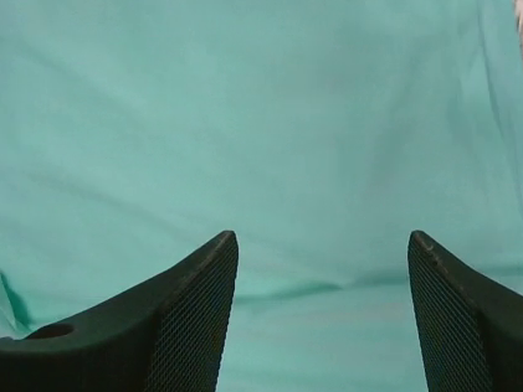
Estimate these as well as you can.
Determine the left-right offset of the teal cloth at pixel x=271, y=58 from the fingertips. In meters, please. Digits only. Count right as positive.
-0.029

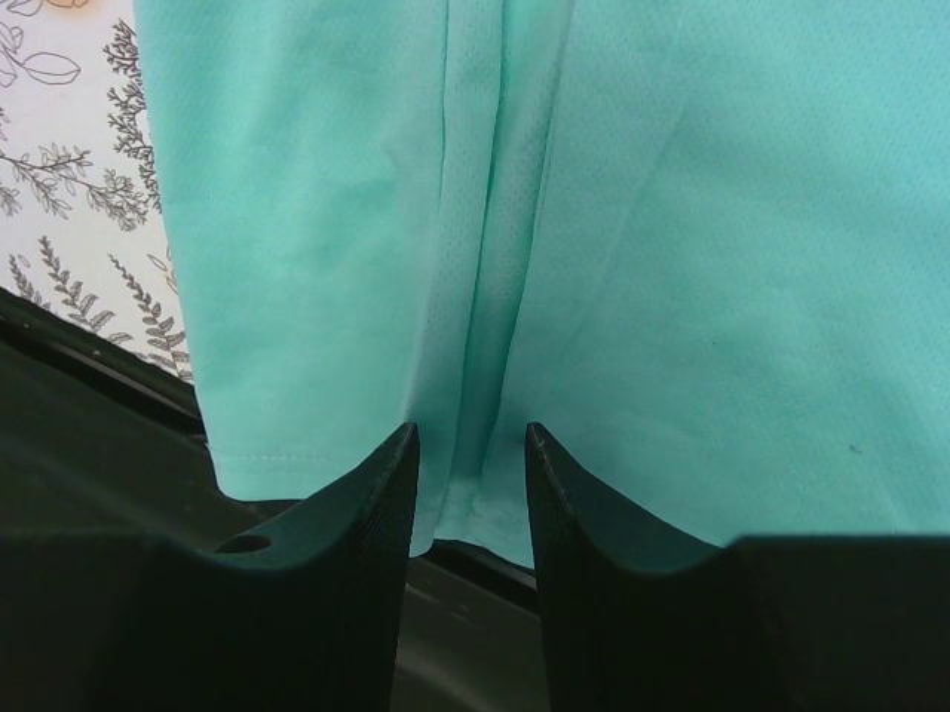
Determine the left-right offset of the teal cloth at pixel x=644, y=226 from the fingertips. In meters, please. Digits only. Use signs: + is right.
+0.042

